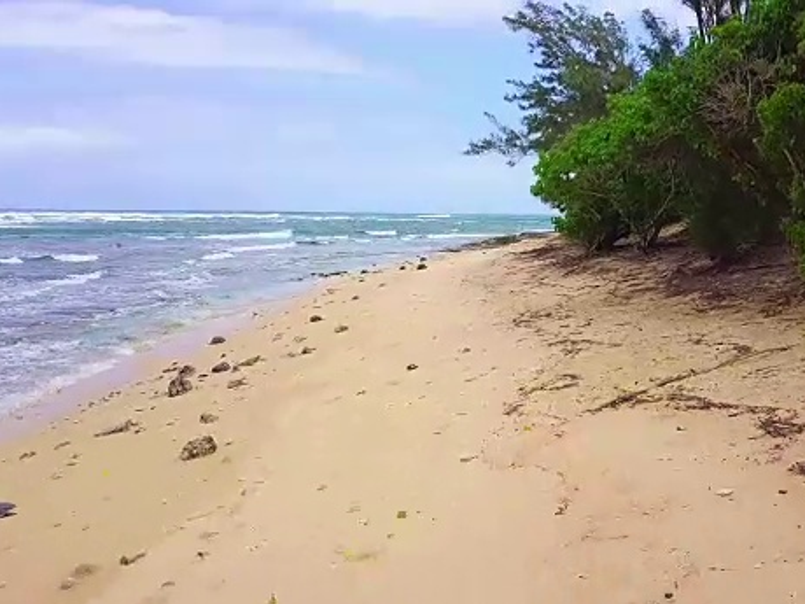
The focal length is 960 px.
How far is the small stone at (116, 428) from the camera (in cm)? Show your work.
Opposite edges: (95, 437), (133, 420)
Actual span ≈ 33.0 cm
Span in pixels = √((133 - 95)² + (437 - 420)²) = 42 px
Depth = focal length · actual span / span in pixels = 960 · 33.0 / 42 = 754.3 cm
